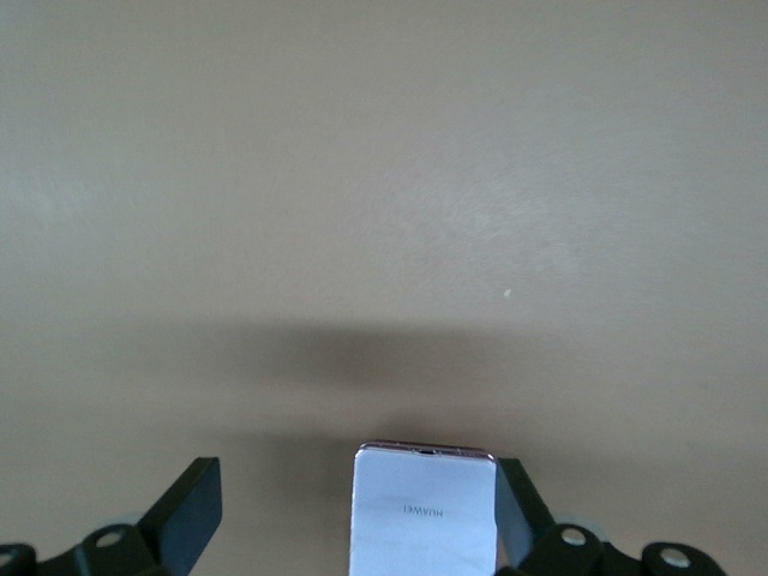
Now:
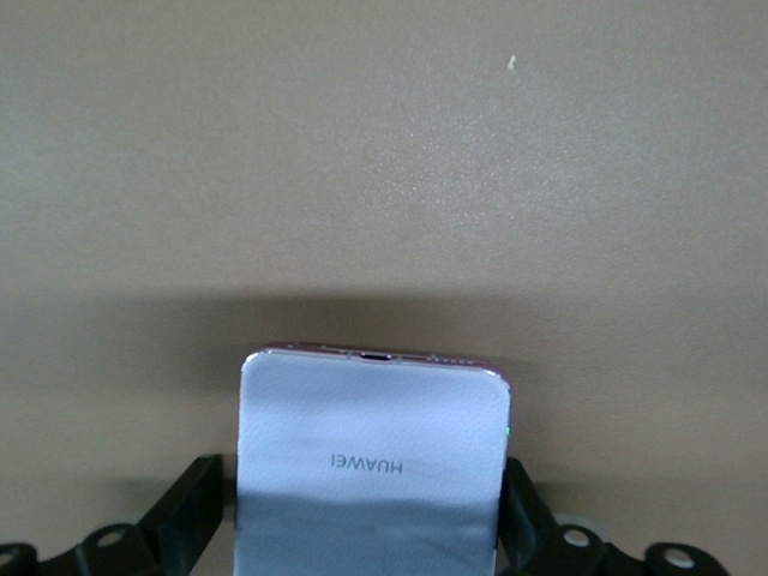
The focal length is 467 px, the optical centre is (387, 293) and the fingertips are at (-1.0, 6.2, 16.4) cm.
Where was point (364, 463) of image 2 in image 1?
[422, 510]
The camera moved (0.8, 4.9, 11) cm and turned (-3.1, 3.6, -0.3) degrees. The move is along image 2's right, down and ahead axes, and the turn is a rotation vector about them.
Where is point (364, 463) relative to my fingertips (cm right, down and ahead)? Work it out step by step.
Match in image 1: (422, 510)
Lens distortion: small
With the camera's turn undone = (422, 510) rotated by (3.1, -3.6, 0.3) degrees = (391, 480)
Shift in x = 391 - 364 = 27 px
Pixels from centre = 391 - 387 = 4 px
Depth = (focal length * move right - pixels from centre * move ahead) / shift = (467 * 0.8 - 4 * 11) / 27 = (373.6 - 44) / 27 = 329.6 / 27 = 12.2 cm
Right of the camera = (x - centre x) * depth / focal length = (364 - 387) * 12.2 / 467 = -0.6 cm
Down from the camera = (y - centre y) * depth / focal length = (463 - 293) * 12.2 / 467 = 4.4 cm
Offset = (right, down, depth) - fingertips = (-0.6, 4.4, 12.2) - (-1.0, 6.2, 16.4) = (0.4, -1.8, -4.2) cm
Between the fingers? no
